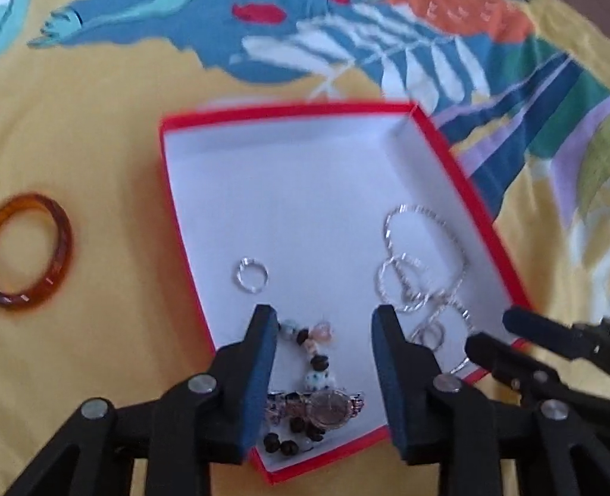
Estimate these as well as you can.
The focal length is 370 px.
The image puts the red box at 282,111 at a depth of 9.1 inches.
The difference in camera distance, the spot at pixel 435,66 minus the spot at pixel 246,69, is 4.0 inches.
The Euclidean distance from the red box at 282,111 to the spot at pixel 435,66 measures 9.9 inches.
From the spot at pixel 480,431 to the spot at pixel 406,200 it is 8.9 inches.
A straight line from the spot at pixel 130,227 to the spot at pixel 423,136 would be 8.9 inches long.
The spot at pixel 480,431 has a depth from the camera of 2.4 inches.
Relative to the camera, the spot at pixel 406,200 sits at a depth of 10.6 inches.
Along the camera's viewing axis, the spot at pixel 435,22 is 16.8 inches out.
